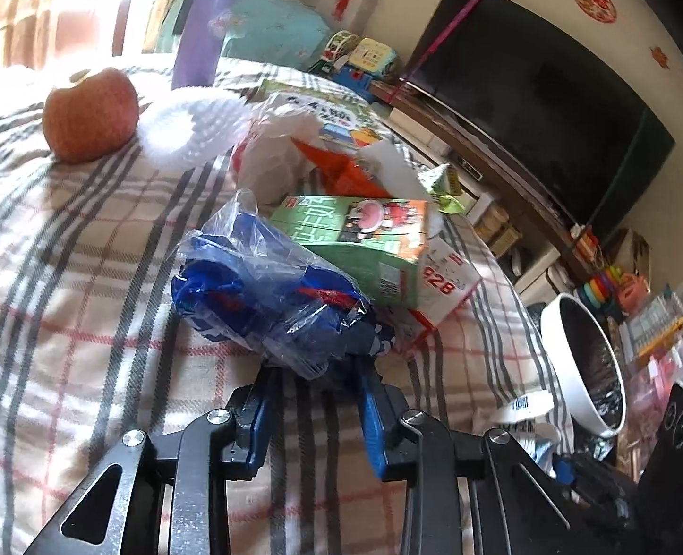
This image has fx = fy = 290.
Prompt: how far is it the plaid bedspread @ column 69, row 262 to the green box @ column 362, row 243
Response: Estimated: 156 mm.

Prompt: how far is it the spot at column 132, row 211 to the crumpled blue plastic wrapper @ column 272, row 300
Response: Estimated: 130 mm.

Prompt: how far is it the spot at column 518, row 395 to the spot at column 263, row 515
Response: Estimated: 198 mm.

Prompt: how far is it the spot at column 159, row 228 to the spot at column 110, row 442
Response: Estimated: 121 mm.

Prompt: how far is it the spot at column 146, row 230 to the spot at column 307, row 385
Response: Estimated: 126 mm.

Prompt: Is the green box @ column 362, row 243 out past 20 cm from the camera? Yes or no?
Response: no

